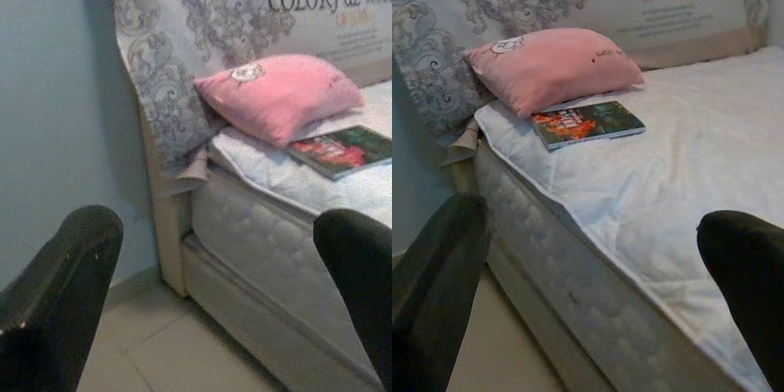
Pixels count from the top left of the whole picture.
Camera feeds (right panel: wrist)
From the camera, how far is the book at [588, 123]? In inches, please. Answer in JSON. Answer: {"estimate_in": 26.2}
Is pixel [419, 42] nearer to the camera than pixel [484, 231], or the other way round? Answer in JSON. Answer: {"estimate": "pixel [484, 231]"}
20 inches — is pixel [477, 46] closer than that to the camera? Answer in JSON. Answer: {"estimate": false}
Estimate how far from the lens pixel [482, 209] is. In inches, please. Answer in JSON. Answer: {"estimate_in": 3.7}
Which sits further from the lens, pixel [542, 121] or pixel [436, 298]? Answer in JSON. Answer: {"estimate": "pixel [542, 121]"}
